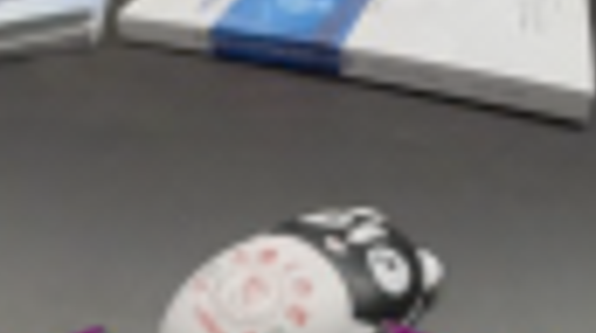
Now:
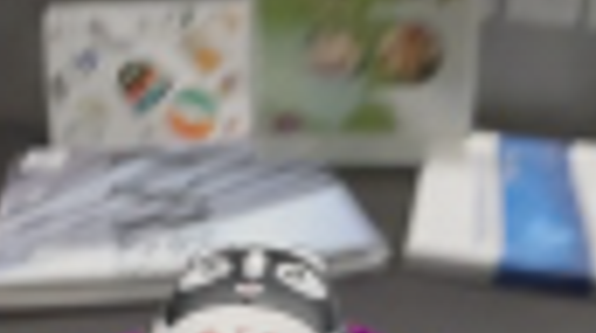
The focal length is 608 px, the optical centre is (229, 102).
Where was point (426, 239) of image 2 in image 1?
[146, 6]
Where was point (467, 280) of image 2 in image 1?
[186, 52]
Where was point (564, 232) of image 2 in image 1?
[327, 0]
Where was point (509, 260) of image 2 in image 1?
[227, 25]
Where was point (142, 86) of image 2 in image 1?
out of view
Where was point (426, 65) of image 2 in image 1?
out of view
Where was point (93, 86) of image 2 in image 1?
out of view
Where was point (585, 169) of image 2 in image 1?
out of view
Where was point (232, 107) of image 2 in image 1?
out of view
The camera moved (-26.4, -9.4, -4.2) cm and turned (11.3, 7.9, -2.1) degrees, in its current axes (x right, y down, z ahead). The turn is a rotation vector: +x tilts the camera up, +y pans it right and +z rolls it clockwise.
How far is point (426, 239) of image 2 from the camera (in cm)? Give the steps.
Match in image 1: (146, 6)
Lens distortion: too large to triangulate
Depth ≈ 44.4 cm
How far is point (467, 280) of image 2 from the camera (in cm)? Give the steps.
Match in image 1: (186, 52)
Lens distortion: too large to triangulate
Depth ≈ 42.8 cm
